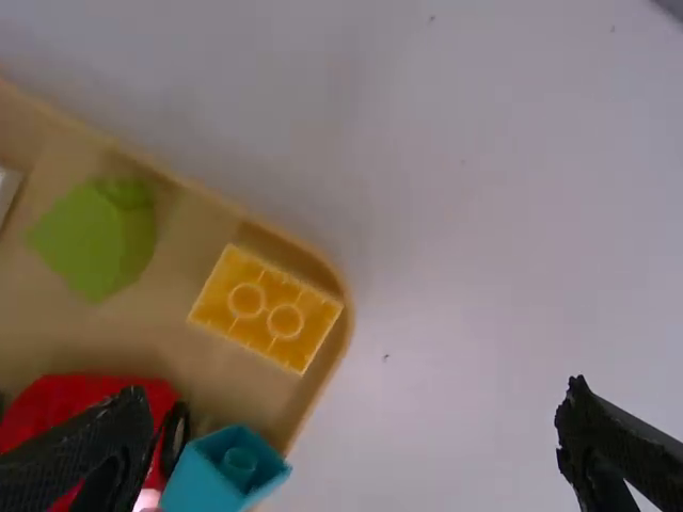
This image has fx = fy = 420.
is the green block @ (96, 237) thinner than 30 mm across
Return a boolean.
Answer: false
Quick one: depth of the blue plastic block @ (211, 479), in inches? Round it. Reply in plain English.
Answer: In camera coordinates, the blue plastic block @ (211, 479) has a depth of 6 in.
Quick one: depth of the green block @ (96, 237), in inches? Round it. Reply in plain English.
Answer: The distance between the lens and the green block @ (96, 237) is 5 in.
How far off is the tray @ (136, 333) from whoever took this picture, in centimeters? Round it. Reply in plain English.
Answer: The tray @ (136, 333) appears at a camera distance of 17 cm.
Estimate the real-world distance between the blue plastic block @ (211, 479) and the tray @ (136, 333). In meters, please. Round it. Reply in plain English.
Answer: Going straight from the blue plastic block @ (211, 479) to the tray @ (136, 333) covers 0.07 m.
